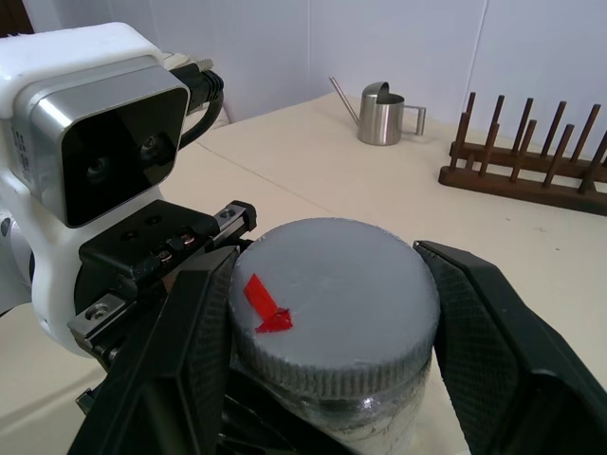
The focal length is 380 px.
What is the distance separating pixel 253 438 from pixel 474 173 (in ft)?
1.640

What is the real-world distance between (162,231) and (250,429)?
2.82 inches

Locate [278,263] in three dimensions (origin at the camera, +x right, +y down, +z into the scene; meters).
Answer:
(-0.005, 0.009, 0.094)

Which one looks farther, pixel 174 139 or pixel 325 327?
pixel 174 139

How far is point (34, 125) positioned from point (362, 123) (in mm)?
624

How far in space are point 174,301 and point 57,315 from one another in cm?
8.6

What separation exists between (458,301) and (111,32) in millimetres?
116

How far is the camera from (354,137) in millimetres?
686

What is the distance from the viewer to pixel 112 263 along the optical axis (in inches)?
4.66

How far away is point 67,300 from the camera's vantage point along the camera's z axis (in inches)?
5.22

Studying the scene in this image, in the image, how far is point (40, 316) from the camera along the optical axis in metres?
0.133

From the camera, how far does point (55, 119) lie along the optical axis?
3.42 inches

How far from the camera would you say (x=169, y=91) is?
11.0cm

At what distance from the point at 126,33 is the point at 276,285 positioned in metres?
0.087

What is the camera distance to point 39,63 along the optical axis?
90 millimetres

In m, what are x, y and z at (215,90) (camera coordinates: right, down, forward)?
(-0.032, -0.053, 0.149)

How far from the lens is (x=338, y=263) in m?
0.092

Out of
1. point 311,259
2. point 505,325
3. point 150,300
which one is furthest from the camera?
point 150,300

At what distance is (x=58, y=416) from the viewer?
0.273 meters

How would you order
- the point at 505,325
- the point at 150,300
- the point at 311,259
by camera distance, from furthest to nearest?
the point at 150,300, the point at 311,259, the point at 505,325

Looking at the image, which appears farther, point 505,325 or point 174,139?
point 174,139

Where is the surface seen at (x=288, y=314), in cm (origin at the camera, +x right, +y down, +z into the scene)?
(-0.2, 1.9, 8.2)
